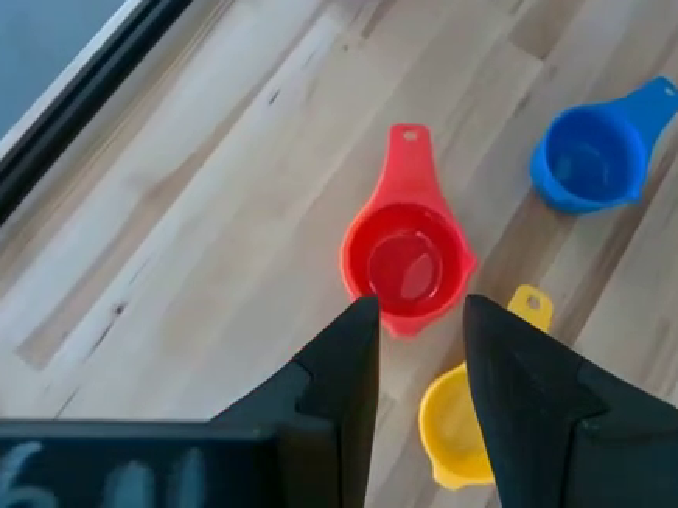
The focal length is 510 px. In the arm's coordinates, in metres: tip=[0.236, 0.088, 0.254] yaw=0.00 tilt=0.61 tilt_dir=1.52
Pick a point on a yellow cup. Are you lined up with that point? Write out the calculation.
Yellow cup: at (448, 421)
Where the gripper would land if lowered vertically: (384, 352)
Error right in the picture ≈ 0.045 m
Error up in the picture ≈ -0.048 m
Picture right, in the arm's axes = (cos(yaw), sin(yaw)) = (cos(0.00), sin(0.00)) = (1.000, 0.000)
Picture up, in the arm's axes = (-sin(yaw), cos(yaw)) = (0.000, 1.000)
Move = error right × picture right + error up × picture up = 0.045 × (1.000, 0.000) + (-0.048) × (0.000, 1.000) = (0.045, -0.048) m
Target = tip + move = (0.236, 0.088) + (0.045, -0.048) = (0.281, 0.040) m
Length of the move = √(0.045² + (-0.048)²) = 0.066 m
Lined up (within 0.02 m)? 0.066 ≥ 0.02, so no
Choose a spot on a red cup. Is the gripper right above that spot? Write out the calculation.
Red cup: at (406, 258)
Where the gripper would land if lowered vertically: (384, 352)
Error right in the picture ≈ 0.015 m
Error up in the picture ≈ 0.066 m
Picture right, in the arm's axes = (cos(yaw), sin(yaw)) = (cos(0.00), sin(0.00)) = (1.000, 0.000)
Picture up, in the arm's axes = (-sin(yaw), cos(yaw)) = (0.000, 1.000)
Move = error right × picture right + error up × picture up = 0.015 × (1.000, 0.000) + 0.066 × (0.000, 1.000) = (0.015, 0.066) m
Target = tip + move = (0.236, 0.088) + (0.015, 0.066) = (0.251, 0.154) m
Length of the move = √(0.015² + 0.066²) = 0.068 m
Lined up (within 0.02 m)? 0.068 ≥ 0.02, so no
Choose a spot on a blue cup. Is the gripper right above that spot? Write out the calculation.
Blue cup: at (590, 160)
Where the gripper would land if lowered vertically: (384, 352)
Error right in the picture ≈ 0.164 m
Error up in the picture ≈ 0.148 m
Picture right, in the arm's axes = (cos(yaw), sin(yaw)) = (cos(0.00), sin(0.00)) = (1.000, 0.000)
Picture up, in the arm's axes = (-sin(yaw), cos(yaw)) = (0.000, 1.000)
Move = error right × picture right + error up × picture up = 0.164 × (1.000, 0.000) + 0.148 × (0.000, 1.000) = (0.164, 0.148) m
Target = tip + move = (0.236, 0.088) + (0.164, 0.148) = (0.400, 0.236) m
Length of the move = √(0.164² + 0.148²) = 0.221 m
Lined up (within 0.02 m)? 0.221 ≥ 0.02, so no
